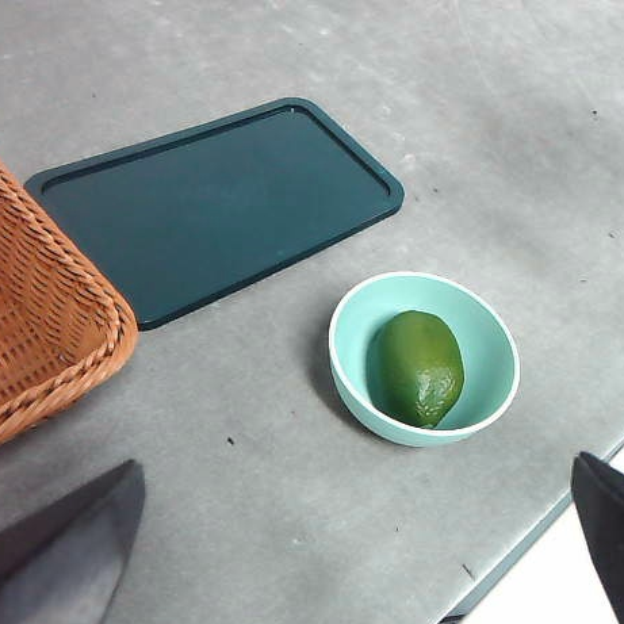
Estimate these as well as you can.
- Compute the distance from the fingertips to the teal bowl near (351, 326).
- 28.8 cm
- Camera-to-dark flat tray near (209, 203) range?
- 48.9 cm
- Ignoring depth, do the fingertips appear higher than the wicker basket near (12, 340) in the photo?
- no
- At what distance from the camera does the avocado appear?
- 38.2 cm
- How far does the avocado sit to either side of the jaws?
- 3.4 cm to the right
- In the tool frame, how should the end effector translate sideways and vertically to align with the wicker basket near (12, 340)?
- 21.4 cm to the left and 7.0 cm down
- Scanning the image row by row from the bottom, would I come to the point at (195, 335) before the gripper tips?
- no
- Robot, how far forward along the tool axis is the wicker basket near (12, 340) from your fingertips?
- 24.6 cm
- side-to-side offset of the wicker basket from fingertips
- 21.4 cm to the left
